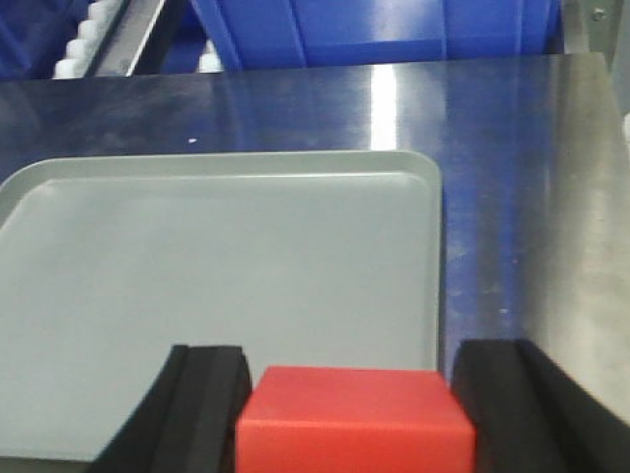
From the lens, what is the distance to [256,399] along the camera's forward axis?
102 millimetres

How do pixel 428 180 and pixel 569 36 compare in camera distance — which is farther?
pixel 569 36

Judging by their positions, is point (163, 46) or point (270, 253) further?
point (163, 46)

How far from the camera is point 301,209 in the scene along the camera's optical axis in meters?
0.48

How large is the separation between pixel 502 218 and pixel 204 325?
209 mm

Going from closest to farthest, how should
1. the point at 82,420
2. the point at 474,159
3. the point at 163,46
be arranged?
the point at 82,420
the point at 474,159
the point at 163,46

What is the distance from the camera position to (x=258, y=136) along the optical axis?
1.815ft

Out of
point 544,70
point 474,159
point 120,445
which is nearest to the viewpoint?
point 120,445

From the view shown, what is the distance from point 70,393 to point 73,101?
0.34m

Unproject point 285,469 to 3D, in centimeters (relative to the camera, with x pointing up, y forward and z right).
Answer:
(-3.2, 9.3, -0.4)

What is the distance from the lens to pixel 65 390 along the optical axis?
0.41 metres

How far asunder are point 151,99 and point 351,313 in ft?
1.08

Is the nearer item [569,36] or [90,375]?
[90,375]

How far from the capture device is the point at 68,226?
0.52 meters

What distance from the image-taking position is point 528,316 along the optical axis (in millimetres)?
382

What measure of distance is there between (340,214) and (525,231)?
5.03 inches

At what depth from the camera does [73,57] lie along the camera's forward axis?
697 millimetres

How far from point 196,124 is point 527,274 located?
0.32 m

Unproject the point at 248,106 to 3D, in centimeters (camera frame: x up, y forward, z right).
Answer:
(11.7, 58.7, -5.9)

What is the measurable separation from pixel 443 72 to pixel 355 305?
262 mm

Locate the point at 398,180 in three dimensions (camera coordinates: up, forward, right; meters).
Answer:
(0.042, 0.483, 0.062)

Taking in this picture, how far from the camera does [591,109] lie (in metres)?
0.50

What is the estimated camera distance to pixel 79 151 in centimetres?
58.2
